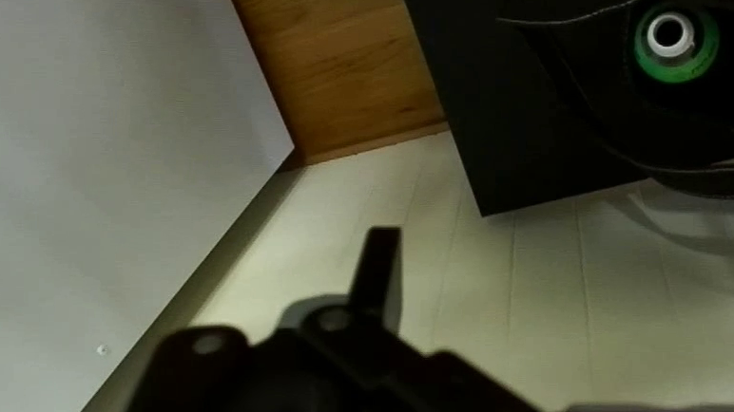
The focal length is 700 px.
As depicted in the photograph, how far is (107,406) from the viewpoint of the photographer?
85.8 cm

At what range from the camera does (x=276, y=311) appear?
929mm

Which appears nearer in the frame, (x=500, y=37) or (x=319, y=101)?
(x=500, y=37)

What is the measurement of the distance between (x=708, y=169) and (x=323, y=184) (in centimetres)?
83.2

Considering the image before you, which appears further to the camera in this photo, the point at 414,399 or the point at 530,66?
the point at 530,66

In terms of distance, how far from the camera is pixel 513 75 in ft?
2.571

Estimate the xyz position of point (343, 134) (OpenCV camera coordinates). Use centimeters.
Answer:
(-4.3, -14.1, 137.9)

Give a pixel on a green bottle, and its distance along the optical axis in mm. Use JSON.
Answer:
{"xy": [672, 50], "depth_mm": 477}

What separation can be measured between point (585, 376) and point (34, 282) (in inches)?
21.81

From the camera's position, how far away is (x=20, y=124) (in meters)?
0.779

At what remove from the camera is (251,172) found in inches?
46.34

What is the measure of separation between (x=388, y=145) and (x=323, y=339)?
124.3cm

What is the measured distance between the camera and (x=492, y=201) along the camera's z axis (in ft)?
2.860

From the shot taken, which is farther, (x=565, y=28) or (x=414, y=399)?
(x=565, y=28)

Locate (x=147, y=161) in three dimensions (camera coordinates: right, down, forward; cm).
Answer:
(-28.2, -5.9, 95.2)

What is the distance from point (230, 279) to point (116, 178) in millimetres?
249

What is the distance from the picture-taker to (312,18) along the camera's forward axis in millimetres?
1274

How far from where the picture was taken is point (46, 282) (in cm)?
77.1
